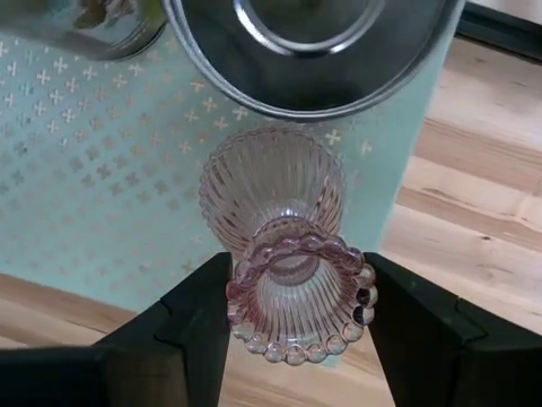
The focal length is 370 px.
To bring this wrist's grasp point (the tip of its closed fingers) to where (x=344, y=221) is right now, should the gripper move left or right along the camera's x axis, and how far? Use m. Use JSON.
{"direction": "right", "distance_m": 0.031}

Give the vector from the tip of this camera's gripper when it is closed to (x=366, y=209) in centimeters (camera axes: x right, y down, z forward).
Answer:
(4.2, -1.5, 8.5)

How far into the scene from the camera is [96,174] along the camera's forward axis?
201mm

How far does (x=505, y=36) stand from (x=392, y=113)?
175mm

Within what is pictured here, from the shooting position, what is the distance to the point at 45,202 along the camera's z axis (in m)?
0.206

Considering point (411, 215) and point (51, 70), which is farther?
point (411, 215)

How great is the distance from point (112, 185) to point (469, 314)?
0.183 metres

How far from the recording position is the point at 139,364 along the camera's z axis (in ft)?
0.144

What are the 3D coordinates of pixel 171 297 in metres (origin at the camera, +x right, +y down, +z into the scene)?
(-0.021, 0.019, 0.076)

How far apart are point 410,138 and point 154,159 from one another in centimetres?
13.3

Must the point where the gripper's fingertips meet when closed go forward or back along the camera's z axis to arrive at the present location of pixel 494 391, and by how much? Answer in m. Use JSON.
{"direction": "back", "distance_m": 0.055}

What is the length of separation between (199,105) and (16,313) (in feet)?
1.125

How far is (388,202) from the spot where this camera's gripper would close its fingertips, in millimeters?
102

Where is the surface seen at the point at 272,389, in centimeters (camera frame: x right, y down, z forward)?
(0.2, 18.8, 37.6)

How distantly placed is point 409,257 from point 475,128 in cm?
12.3

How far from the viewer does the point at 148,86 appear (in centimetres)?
19.0

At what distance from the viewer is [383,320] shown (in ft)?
0.297

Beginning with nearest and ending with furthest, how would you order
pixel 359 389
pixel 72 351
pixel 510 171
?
pixel 72 351
pixel 510 171
pixel 359 389

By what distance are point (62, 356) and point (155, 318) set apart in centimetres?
3.3

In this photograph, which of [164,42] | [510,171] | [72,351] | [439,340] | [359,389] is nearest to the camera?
[72,351]

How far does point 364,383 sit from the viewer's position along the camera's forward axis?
1.208 feet

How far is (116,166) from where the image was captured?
199 mm

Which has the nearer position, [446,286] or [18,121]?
[18,121]

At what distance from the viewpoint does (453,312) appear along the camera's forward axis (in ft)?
0.231

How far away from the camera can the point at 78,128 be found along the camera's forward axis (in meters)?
0.196

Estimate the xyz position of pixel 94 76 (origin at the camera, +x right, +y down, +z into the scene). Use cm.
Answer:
(-9.2, -6.6, 19.0)
